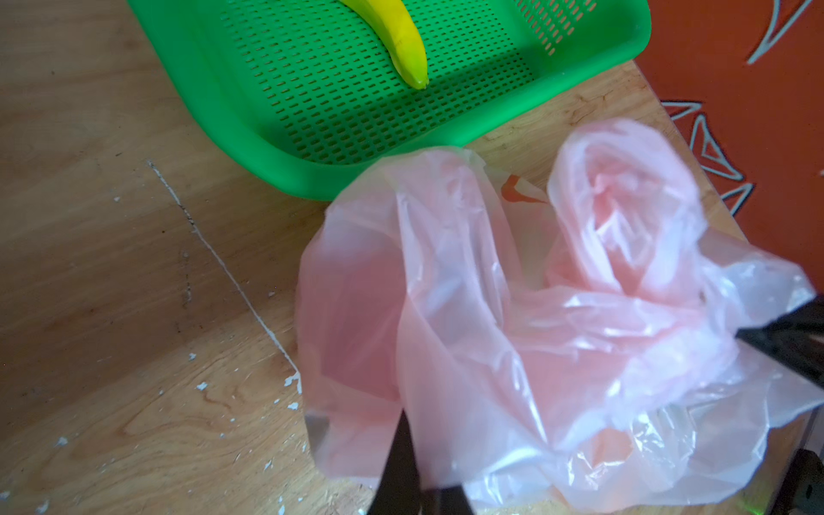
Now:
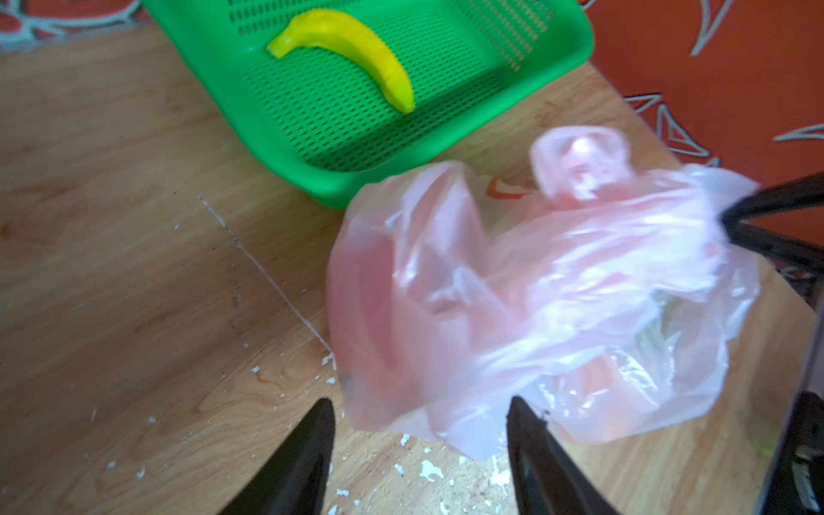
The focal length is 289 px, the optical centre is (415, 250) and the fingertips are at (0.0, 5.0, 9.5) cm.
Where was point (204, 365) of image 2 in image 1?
[137, 377]
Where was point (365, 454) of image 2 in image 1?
[324, 496]
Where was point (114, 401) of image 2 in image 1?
[16, 415]
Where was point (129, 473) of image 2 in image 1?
[28, 506]
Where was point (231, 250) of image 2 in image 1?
[185, 236]
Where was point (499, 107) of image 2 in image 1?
[530, 102]
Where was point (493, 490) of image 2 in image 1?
out of view
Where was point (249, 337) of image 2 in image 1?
[197, 346]
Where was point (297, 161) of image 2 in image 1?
[265, 141]
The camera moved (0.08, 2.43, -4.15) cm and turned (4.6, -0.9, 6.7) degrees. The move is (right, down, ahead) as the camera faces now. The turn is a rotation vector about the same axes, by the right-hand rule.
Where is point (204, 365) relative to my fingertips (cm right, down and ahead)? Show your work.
Same point in image 1: (137, 377)
Lens distortion: small
With the camera's turn undone = (137, 377) rotated by (-4.6, 0.9, -6.7) degrees = (152, 436)
Parallax in y = 436 − 365 = 71 px
Pixels from centre = 436 − 250 = 186 px
Depth = (focal length × move down − pixels from centre × move ahead) ÷ parallax = (289 × 2.43 − 186 × (-4.15)) ÷ 71 = (702.27 − (-771.9)) ÷ 71 = 1474.17 ÷ 71 = 20.8 cm
Right of the camera ≈ -15.3 cm
Down from the camera ≈ 7.8 cm
Offset = (right, down, depth) − fingertips = (-15.3, 7.8, 20.8) − (0.0, 5.0, 9.5) = (-15.3, 2.8, 11.3) cm
Between the fingers? no
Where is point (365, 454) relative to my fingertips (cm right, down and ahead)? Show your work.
Same point in image 1: (324, 496)
Lens distortion: small
With the camera's turn undone = (324, 496) rotated by (-4.6, 0.9, -6.7) degrees = (355, 548)
Parallax in y = 548 − 454 = 94 px
Pixels from centre = 548 − 250 = 298 px
Depth = (focal length × move down − pixels from centre × move ahead) ÷ parallax = (289 × 2.43 − 298 × (-4.15)) ÷ 94 = (702.27 − (-1236.7)) ÷ 94 = 1938.97 ÷ 94 = 20.6 cm
Right of the camera ≈ -3.6 cm
Down from the camera ≈ 13.7 cm
Offset = (right, down, depth) − fingertips = (-3.6, 13.7, 20.6) − (0.0, 5.0, 9.5) = (-3.6, 8.7, 11.1) cm
Between the fingers? no
